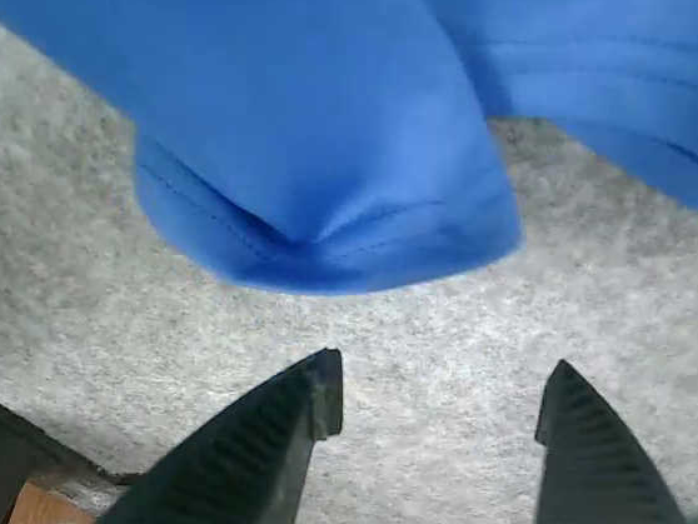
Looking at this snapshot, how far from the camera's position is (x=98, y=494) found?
27.3cm

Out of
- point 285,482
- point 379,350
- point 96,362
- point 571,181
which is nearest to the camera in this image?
point 285,482

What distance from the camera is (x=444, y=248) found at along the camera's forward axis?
0.474 ft

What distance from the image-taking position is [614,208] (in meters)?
0.145

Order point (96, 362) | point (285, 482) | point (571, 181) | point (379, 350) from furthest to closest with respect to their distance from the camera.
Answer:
1. point (96, 362)
2. point (379, 350)
3. point (571, 181)
4. point (285, 482)

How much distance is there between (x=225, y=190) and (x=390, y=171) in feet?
0.134

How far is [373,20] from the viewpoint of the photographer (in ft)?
0.379

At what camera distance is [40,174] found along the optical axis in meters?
0.164

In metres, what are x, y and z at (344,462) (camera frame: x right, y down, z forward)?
(-0.002, 0.082, 0.230)

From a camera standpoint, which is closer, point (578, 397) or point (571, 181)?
point (578, 397)

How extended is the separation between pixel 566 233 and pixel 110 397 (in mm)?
178

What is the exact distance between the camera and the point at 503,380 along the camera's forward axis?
0.622 feet

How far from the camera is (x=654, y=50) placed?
114mm

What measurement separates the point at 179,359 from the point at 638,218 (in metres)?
0.156

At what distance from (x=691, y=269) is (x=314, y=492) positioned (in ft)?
0.572

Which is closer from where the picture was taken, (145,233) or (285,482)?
(285,482)

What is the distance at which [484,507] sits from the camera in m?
0.237

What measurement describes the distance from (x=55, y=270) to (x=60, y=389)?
0.207 feet

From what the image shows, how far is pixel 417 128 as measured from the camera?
12.8 cm

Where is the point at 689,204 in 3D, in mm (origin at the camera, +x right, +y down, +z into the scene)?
(80, -14, 129)

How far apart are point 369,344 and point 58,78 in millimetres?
115

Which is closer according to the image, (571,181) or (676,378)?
(571,181)

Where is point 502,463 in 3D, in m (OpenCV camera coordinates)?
(0.060, 0.079, 0.217)
